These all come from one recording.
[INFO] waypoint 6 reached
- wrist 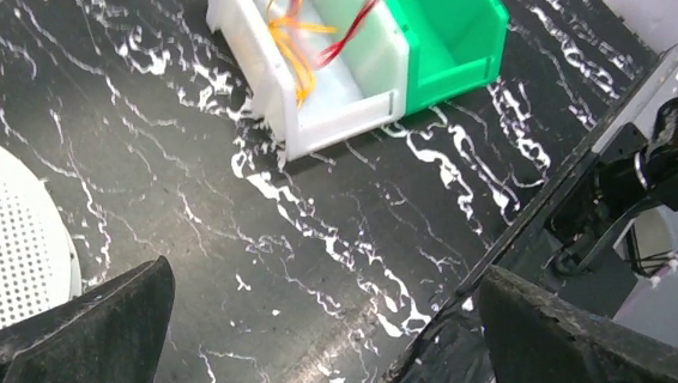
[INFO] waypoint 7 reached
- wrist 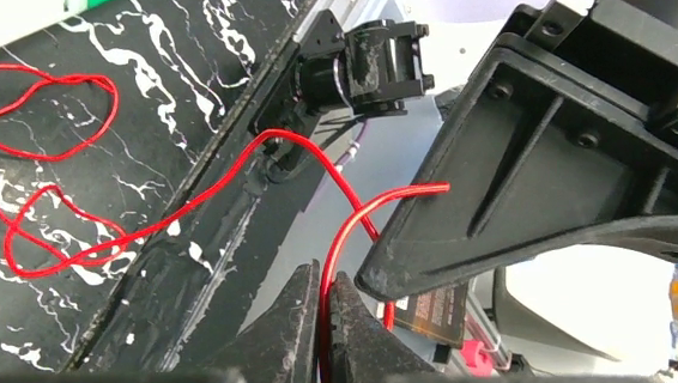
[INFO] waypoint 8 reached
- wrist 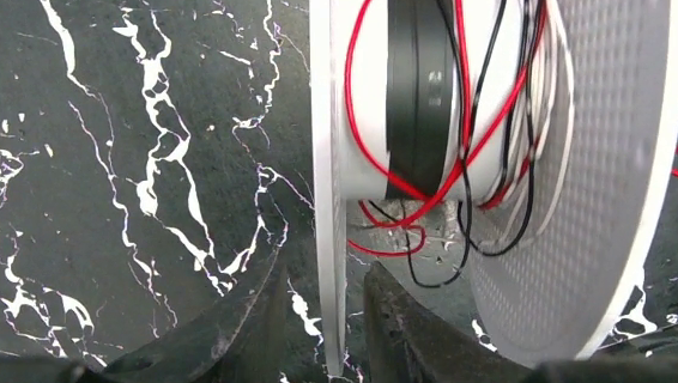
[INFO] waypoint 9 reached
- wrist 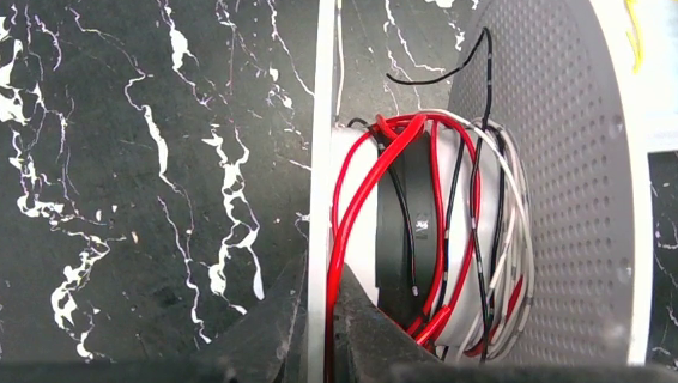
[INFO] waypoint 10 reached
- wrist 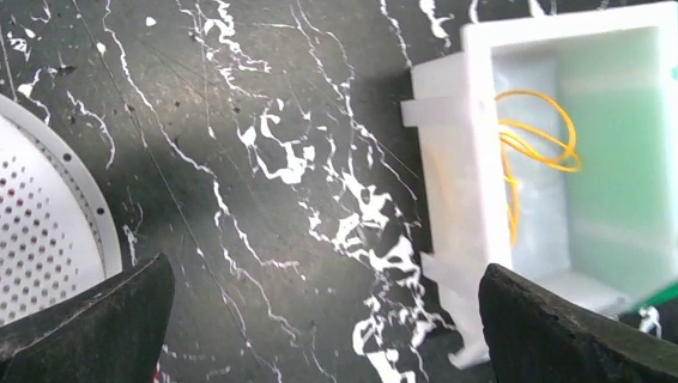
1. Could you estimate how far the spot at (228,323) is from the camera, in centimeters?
28.1 centimeters
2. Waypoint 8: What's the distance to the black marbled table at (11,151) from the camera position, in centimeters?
30.1 centimeters
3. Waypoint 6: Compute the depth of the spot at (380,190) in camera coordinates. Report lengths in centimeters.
47.0 centimeters
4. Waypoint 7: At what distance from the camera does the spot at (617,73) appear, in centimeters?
15.5 centimeters
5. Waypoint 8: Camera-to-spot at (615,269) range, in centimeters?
10.8 centimeters
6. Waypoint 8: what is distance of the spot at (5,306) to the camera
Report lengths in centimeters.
31.9 centimeters
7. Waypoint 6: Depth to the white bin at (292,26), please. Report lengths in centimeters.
49.0 centimeters
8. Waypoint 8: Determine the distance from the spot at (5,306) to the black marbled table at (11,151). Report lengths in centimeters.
10.0 centimeters
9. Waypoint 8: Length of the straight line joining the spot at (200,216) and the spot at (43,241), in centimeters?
10.0 centimeters
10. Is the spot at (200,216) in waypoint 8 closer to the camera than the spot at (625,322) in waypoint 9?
Nope
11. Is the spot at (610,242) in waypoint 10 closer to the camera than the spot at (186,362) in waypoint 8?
Nope
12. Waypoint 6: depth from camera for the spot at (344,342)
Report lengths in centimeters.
41.3 centimeters
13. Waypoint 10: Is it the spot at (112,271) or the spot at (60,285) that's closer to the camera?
The spot at (60,285)
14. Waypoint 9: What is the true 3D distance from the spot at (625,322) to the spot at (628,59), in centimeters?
5.5 centimeters
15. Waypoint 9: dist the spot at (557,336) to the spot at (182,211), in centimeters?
27.9 centimeters
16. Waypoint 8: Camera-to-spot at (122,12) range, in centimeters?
28.4 centimeters
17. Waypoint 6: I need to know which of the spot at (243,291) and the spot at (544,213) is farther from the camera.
The spot at (544,213)
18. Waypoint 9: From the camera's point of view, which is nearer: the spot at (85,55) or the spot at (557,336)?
The spot at (557,336)
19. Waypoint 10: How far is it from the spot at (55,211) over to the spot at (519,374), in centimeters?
16.6 centimeters
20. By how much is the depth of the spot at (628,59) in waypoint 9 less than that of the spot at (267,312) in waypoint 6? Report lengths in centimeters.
28.9 centimeters
